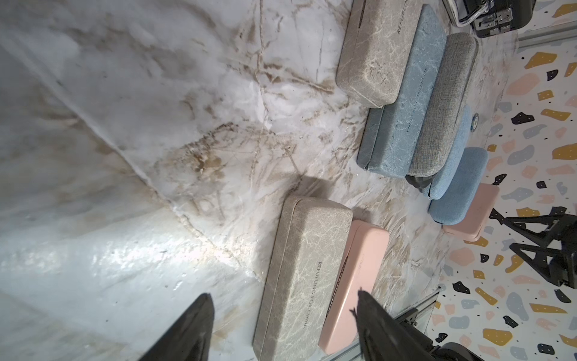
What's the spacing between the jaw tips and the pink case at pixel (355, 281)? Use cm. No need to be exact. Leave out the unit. 18
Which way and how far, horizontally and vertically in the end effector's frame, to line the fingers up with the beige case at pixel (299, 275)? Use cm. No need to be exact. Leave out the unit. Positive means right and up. (1, -5)
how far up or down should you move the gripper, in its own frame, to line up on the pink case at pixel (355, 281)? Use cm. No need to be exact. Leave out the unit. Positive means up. -12
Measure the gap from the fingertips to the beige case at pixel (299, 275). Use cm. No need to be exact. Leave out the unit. 8
